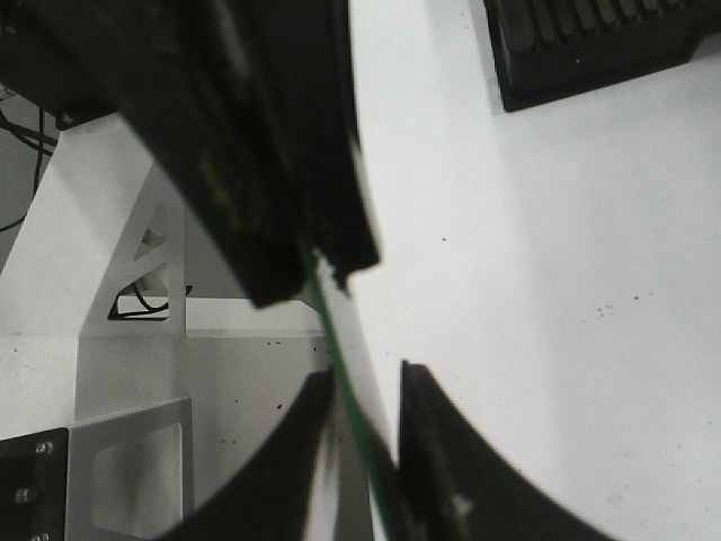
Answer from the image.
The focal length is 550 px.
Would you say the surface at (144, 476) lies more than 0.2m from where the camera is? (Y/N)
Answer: Y.
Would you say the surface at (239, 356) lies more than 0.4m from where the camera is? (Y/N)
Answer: Y.
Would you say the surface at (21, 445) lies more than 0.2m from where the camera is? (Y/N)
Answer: Y.
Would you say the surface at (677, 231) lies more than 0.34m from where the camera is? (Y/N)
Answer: N.
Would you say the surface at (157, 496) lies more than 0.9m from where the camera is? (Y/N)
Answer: N.
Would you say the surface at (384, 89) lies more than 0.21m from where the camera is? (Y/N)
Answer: Y.
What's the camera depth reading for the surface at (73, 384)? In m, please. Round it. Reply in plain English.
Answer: Its depth is about 0.46m.
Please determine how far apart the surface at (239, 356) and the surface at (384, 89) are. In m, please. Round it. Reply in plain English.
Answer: Roughly 0.39m in a straight line.
